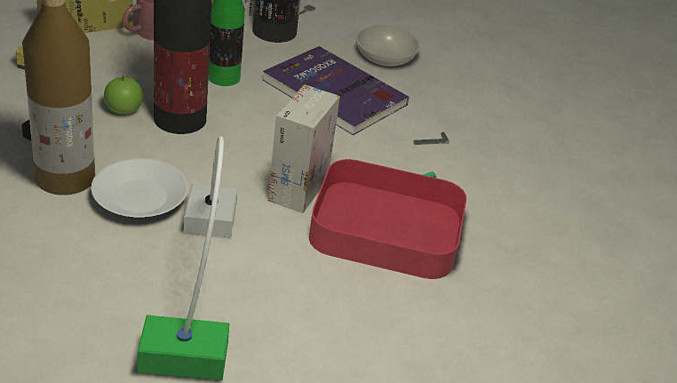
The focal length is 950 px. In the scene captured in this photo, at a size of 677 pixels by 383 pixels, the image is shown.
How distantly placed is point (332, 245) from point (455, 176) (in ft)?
0.993

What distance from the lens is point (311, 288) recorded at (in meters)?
1.310

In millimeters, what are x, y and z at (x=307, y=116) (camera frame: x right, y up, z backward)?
(-44, 107, -1356)

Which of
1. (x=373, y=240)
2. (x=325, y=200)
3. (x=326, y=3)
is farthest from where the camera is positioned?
(x=326, y=3)

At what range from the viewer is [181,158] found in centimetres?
150.4

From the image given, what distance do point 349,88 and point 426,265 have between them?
1.543 ft

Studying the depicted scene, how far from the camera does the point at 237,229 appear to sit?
1.387m

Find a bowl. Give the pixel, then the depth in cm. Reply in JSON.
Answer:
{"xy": [386, 45], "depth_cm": 185.8}

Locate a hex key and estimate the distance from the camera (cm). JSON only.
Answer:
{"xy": [433, 141], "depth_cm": 161.8}

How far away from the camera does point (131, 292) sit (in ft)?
4.138

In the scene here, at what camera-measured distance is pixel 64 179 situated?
1383 millimetres

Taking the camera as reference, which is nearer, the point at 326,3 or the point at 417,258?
the point at 417,258

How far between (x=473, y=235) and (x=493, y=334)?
0.203m

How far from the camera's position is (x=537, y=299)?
134.9 cm

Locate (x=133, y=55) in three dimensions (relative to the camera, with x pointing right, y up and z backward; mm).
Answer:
(-375, 249, -1728)

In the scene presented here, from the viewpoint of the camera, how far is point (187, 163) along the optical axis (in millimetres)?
1495

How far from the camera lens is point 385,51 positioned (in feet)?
6.047

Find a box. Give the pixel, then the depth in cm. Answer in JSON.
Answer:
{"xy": [302, 147], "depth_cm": 136.3}

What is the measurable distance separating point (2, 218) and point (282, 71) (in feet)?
1.916

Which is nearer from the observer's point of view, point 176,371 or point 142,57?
point 176,371

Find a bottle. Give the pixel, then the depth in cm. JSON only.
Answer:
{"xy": [59, 98], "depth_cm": 129.6}
